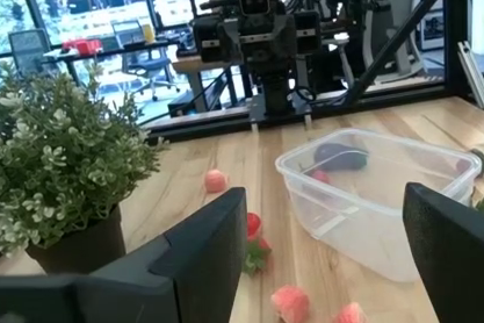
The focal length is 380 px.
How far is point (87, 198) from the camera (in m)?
0.304
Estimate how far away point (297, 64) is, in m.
0.738
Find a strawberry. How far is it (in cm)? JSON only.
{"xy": [290, 301], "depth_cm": 29.5}
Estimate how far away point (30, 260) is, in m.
0.436
